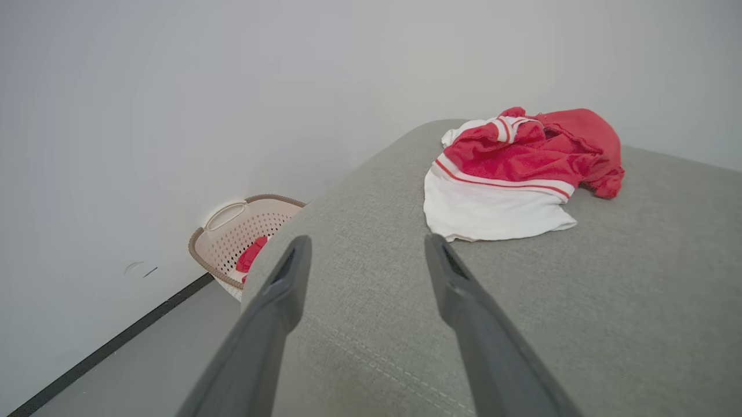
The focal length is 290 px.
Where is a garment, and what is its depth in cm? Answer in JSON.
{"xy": [513, 164], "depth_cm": 32.5}
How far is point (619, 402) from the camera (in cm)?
17.0
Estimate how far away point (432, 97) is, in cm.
71.5
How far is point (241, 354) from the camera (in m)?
0.063
